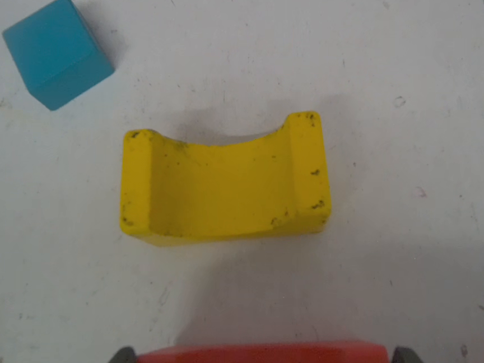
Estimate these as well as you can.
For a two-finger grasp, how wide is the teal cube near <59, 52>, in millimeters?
29 mm
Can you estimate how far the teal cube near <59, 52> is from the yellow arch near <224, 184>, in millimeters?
81 mm
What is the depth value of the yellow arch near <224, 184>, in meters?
0.116 m
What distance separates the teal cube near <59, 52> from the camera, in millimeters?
138 mm
